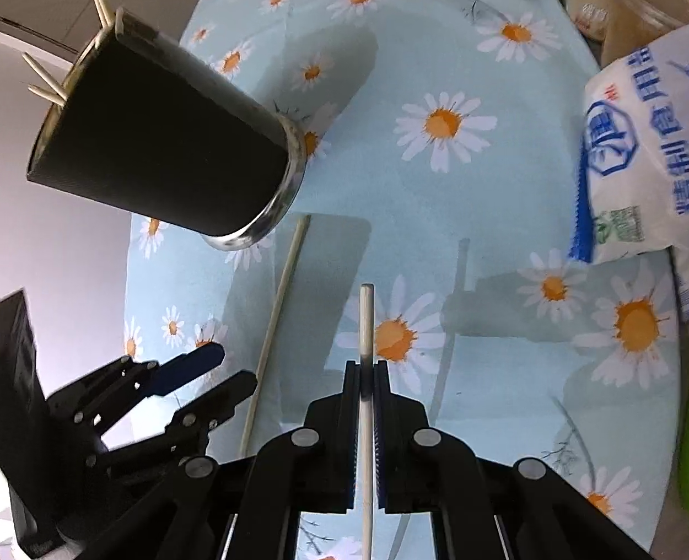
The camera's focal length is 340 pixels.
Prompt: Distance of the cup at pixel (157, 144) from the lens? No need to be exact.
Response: Somewhere near 14cm.

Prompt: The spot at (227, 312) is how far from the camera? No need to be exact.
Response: It's 24cm away.

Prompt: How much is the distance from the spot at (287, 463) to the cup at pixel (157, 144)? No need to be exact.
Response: Approximately 16cm.

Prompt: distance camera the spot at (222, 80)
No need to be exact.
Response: Around 17cm.

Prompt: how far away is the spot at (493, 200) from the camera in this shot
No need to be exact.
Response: 17cm from the camera.

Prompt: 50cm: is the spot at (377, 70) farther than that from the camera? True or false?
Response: False.

